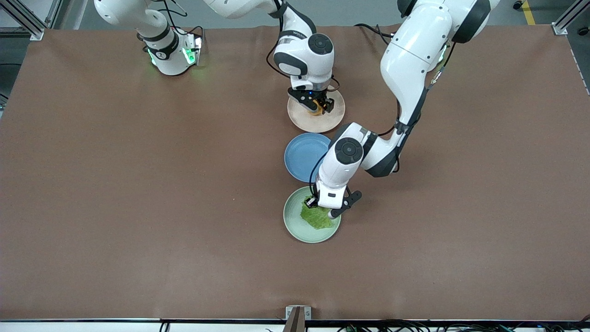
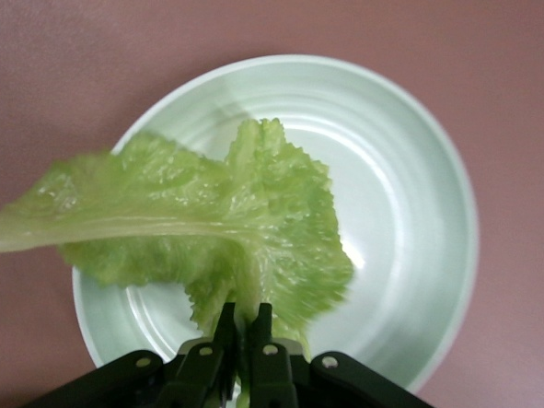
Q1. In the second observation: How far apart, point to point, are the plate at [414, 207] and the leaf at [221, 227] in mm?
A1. Estimated: 110 mm.

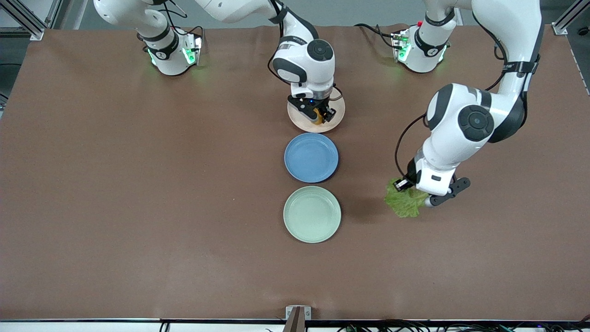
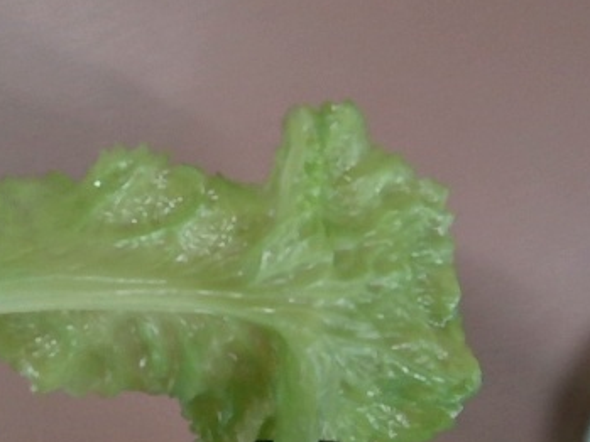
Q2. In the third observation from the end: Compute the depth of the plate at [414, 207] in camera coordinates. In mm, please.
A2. Around 199 mm.

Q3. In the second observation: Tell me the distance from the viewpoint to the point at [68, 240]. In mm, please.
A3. That's 145 mm.

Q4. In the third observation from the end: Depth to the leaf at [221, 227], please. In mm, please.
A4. That's 157 mm.

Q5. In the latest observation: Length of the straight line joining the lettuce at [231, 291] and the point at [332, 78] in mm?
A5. ~205 mm

